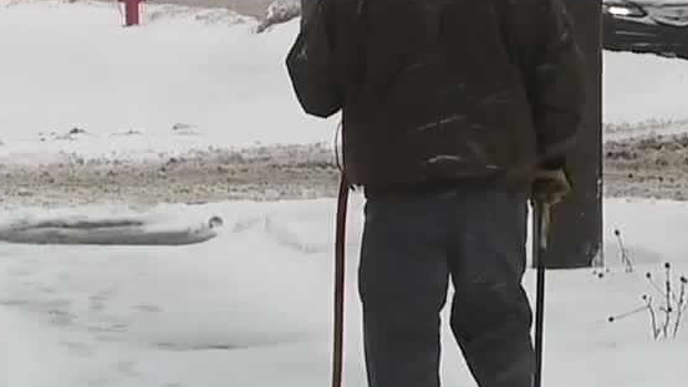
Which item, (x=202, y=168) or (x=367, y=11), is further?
(x=202, y=168)

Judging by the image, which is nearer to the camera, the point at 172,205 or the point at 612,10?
the point at 172,205

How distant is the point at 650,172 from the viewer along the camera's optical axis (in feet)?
56.6

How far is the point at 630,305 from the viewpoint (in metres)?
9.75

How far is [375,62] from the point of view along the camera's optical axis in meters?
5.93

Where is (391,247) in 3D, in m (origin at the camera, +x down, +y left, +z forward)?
(0.14, -0.13, 5.97)

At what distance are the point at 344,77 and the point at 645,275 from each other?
5110mm

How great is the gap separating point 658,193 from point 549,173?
32.5 ft

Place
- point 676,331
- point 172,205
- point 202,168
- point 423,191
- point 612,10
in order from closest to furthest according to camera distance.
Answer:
1. point 423,191
2. point 676,331
3. point 172,205
4. point 202,168
5. point 612,10

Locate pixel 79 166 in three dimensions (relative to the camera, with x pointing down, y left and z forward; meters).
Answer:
(-0.22, 2.16, 18.11)

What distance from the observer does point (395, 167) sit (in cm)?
592

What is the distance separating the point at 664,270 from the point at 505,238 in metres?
5.07

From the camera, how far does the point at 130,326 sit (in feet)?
32.6

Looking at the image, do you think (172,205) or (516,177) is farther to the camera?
(172,205)

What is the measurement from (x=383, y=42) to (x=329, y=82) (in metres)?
0.19

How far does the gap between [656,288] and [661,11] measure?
16695 millimetres

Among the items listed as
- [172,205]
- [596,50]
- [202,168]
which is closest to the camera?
[596,50]

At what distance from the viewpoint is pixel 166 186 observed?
54.1 feet

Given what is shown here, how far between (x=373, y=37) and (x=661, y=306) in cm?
387

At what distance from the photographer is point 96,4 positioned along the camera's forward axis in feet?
122

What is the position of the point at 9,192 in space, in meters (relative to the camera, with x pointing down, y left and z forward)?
(-0.01, 2.41, 15.97)

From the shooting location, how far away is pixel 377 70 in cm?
593

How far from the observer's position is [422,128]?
5.89m
